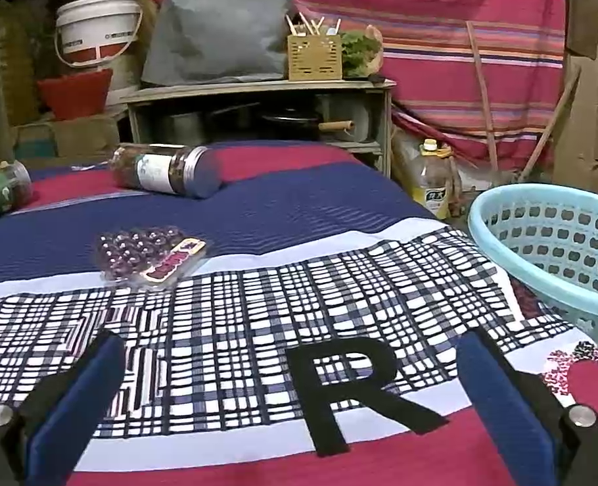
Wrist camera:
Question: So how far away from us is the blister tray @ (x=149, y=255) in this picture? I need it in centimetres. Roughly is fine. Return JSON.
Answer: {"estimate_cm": 32}

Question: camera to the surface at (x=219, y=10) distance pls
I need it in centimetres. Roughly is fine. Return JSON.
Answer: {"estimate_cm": 101}

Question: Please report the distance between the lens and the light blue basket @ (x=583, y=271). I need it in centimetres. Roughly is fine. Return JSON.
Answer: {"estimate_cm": 41}

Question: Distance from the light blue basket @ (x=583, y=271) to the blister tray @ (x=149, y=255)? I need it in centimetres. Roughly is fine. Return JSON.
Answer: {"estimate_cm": 48}

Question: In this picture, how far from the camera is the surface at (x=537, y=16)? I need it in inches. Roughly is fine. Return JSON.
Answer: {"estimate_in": 52}

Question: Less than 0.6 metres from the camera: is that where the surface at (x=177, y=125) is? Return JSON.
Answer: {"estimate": false}

